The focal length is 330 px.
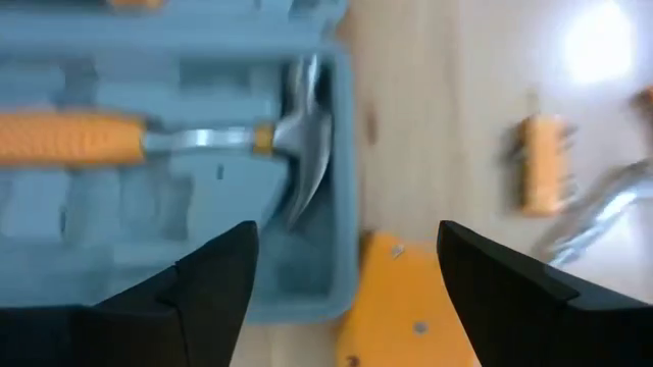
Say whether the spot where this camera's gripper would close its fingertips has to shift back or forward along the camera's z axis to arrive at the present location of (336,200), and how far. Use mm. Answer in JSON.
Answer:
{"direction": "forward", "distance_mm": 29}

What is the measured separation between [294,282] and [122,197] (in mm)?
85

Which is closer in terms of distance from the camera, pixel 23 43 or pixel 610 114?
pixel 23 43

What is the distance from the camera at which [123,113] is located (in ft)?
0.464

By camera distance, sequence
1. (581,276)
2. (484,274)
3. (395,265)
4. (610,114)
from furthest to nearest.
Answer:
(610,114)
(581,276)
(395,265)
(484,274)

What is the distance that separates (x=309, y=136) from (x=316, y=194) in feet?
0.085

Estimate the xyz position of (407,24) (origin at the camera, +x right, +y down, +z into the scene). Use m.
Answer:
(0.046, -0.087, 0.184)

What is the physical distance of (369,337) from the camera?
129 mm

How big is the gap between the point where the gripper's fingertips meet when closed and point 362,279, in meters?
0.033

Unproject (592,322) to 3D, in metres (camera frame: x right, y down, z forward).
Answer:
(0.043, 0.023, 0.053)

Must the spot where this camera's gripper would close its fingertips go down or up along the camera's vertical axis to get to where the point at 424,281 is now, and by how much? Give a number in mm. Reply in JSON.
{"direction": "down", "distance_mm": 23}

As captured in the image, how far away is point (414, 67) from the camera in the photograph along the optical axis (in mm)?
179

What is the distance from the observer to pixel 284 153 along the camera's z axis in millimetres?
145

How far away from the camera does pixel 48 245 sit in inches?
5.47

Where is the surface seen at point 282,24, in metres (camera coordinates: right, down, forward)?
(-0.019, -0.070, 0.149)

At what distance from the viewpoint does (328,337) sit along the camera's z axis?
0.481ft

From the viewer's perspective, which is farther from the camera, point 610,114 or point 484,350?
point 610,114

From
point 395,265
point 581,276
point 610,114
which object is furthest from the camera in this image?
point 610,114

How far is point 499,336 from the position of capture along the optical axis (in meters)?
0.076

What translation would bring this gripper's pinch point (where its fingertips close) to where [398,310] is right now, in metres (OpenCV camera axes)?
(0.019, 0.033, 0.023)

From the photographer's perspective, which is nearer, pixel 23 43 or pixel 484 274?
pixel 484 274

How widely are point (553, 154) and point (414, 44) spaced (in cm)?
9.2

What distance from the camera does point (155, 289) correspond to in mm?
63

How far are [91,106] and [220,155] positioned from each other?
61mm

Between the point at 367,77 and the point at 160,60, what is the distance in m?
0.100

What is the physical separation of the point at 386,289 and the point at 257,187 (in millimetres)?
67

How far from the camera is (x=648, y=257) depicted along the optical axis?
0.168 m
